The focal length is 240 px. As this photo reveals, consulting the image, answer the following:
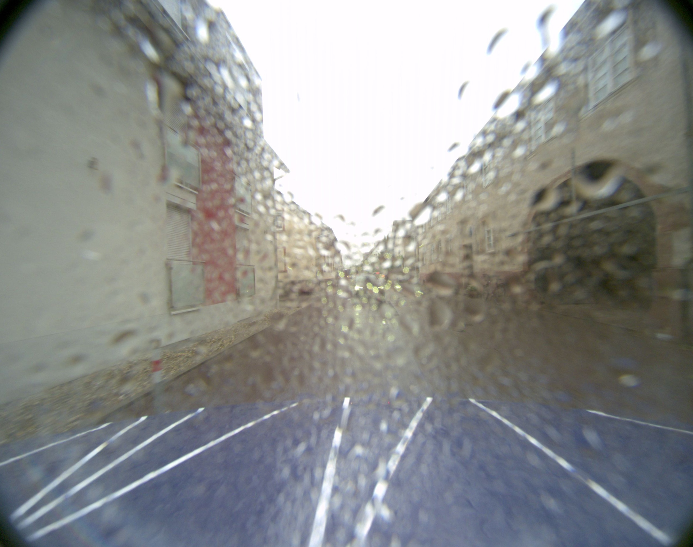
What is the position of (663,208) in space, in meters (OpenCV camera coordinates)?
(5.71, -1.21, 4.40)

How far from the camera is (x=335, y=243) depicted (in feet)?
86.9

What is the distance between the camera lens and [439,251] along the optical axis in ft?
59.9

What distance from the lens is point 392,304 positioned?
39.1 feet

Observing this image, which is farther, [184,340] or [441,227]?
[441,227]

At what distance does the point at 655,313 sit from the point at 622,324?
1.61 metres

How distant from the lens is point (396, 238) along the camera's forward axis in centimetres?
4087

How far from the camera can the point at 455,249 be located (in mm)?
14610

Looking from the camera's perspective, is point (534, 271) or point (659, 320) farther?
point (534, 271)

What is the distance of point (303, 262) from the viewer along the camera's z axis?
19.3 m

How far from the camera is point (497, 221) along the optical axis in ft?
32.3

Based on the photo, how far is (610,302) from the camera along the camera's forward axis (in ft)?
25.7

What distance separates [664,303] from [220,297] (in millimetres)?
9652

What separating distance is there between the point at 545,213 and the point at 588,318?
12.4 ft

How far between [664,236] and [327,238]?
65.1 feet

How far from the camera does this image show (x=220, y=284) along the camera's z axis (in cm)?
692

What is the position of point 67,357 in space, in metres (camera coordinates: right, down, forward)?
(-3.97, 1.15, 3.44)

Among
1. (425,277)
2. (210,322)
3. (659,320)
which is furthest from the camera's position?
(425,277)

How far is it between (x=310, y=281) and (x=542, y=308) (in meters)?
14.5

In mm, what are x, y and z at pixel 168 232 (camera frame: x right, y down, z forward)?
(-3991, -966, 5412)

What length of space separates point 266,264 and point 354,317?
411 cm

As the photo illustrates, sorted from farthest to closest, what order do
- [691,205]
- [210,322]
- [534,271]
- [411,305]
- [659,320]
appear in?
[411,305] → [534,271] → [210,322] → [659,320] → [691,205]
